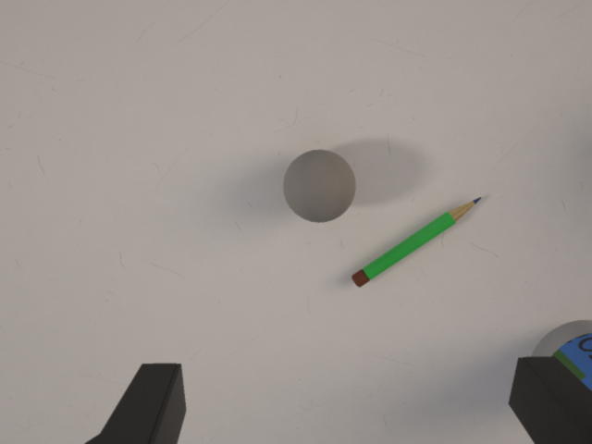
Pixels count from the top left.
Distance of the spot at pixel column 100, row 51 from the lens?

approx. 23.0 cm

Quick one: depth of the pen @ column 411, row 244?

approx. 26.2 cm

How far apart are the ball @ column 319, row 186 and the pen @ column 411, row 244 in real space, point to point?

approx. 8.0 cm

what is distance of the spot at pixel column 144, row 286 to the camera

approx. 27.5 cm

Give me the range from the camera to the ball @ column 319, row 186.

approx. 21.7 cm

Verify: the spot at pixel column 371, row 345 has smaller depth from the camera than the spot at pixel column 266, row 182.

nope

